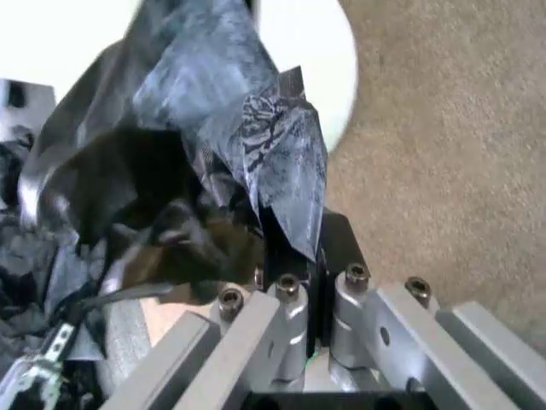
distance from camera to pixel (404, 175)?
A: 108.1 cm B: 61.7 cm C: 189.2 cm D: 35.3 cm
D
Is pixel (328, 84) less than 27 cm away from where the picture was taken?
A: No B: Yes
A
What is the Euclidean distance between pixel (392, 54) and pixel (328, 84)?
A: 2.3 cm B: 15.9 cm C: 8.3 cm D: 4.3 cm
C
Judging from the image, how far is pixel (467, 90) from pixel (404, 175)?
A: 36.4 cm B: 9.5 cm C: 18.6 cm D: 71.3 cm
B
